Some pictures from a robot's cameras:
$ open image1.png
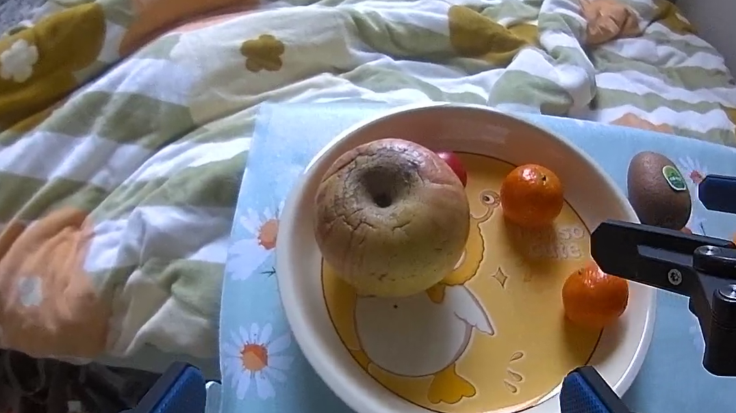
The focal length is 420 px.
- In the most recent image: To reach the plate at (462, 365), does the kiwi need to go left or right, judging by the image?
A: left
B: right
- A
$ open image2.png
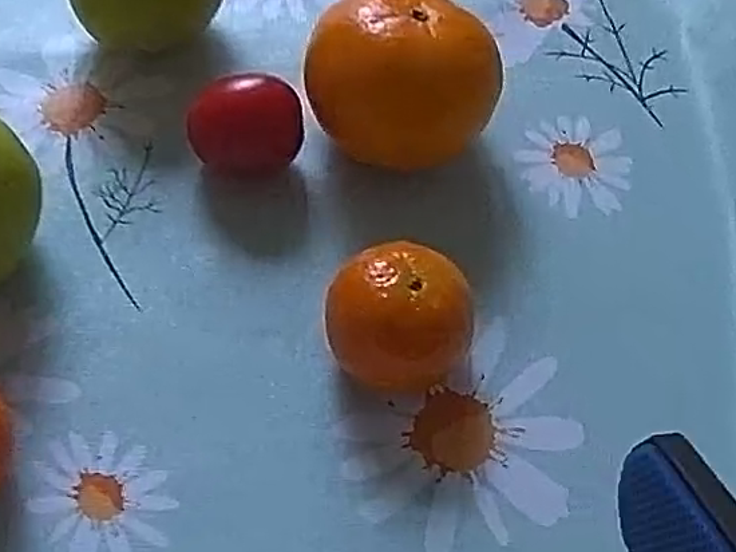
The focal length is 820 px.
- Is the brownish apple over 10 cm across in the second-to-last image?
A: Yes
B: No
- B
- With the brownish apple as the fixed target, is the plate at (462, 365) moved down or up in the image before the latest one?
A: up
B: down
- A
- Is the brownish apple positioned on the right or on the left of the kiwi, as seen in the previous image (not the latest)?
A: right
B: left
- B
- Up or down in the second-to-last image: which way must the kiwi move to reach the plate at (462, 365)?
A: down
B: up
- A
